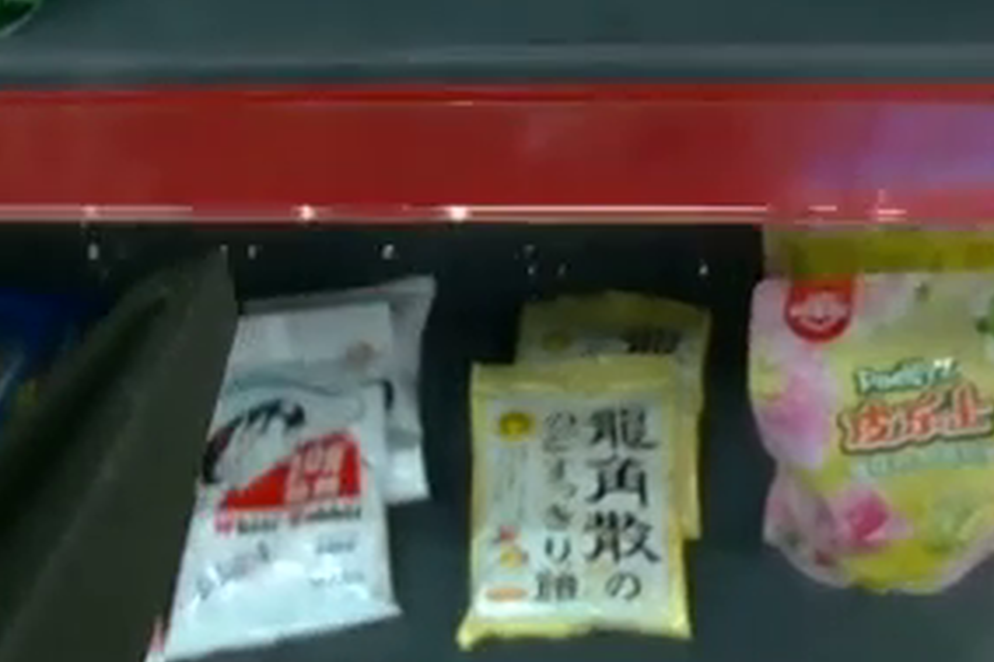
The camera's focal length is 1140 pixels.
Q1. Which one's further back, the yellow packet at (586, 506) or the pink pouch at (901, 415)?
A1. I think the yellow packet.

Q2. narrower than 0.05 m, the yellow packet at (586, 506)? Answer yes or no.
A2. no

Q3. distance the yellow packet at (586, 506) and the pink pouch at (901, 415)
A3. Around 20.2 cm.

